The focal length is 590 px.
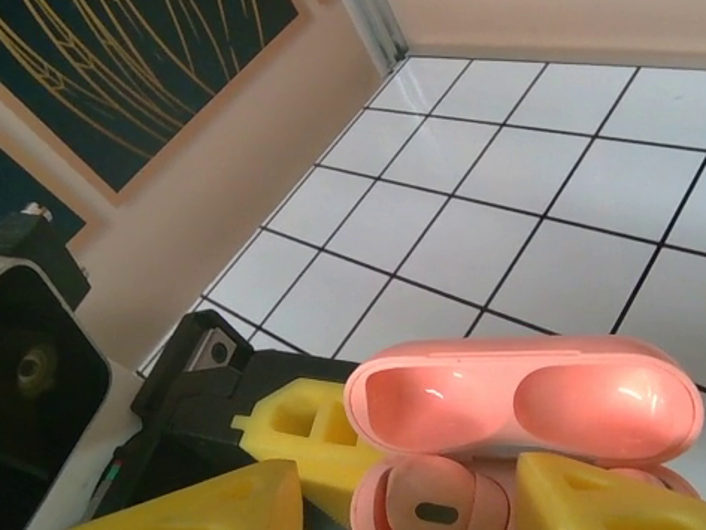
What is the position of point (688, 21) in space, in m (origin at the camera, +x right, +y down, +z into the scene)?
(0.318, -0.230, 0.535)

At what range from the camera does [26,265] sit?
0.106 m

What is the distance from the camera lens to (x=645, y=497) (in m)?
0.070

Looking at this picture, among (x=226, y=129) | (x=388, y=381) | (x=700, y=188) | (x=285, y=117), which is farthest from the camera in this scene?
(x=285, y=117)

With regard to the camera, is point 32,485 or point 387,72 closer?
point 32,485

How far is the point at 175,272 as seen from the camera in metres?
0.695

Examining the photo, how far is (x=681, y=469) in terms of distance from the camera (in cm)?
32.8

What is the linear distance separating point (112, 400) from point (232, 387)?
0.028 meters

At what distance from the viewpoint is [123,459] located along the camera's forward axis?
0.139 metres

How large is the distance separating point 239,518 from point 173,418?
0.075 m

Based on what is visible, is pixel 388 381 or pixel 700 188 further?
pixel 700 188

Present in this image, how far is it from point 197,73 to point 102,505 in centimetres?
60.3

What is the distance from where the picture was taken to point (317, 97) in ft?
2.534

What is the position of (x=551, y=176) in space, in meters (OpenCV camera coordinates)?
(0.178, -0.079, 0.519)

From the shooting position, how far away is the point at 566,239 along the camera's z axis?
0.468 meters

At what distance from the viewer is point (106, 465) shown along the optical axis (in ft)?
0.462

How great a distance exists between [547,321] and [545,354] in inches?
14.06

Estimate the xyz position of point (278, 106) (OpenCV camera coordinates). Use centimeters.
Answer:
(-9.1, -19.6, 73.9)

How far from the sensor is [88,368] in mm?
121

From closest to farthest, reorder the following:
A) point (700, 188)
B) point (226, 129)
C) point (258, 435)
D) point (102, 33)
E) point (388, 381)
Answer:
point (388, 381)
point (258, 435)
point (700, 188)
point (102, 33)
point (226, 129)

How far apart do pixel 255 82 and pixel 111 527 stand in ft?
2.266

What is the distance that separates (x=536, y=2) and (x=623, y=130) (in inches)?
8.13

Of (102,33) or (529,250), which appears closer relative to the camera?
(529,250)
